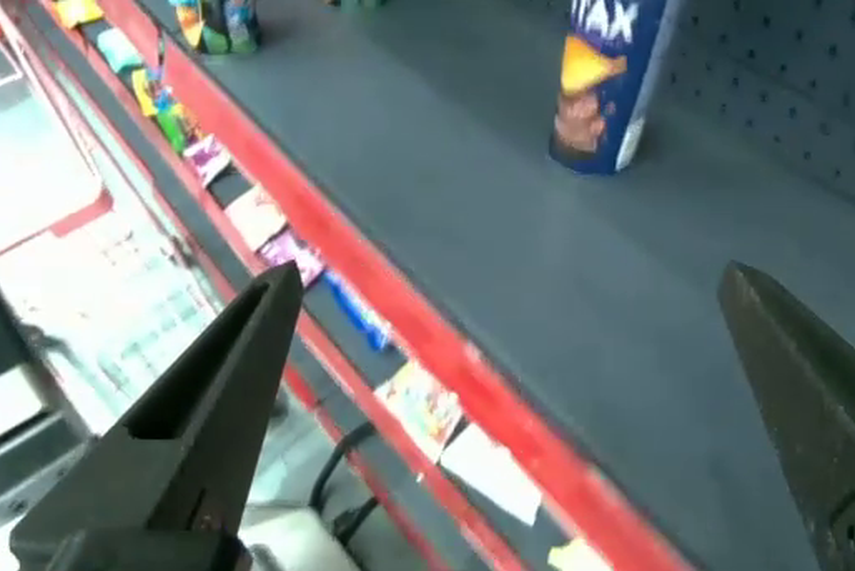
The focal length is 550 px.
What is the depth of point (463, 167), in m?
0.413
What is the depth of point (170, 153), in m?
1.006
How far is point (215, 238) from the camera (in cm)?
133.5
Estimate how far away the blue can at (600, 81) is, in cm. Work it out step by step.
True size ≈ 5.8 cm
Edges: (561, 75), (653, 91)
Apparent size = √((653 − 561)² + (91 − 75)²) = 93 px
Depth = focal length × true size / apparent size = 550 × 5.8 / 93 = 34.3 cm
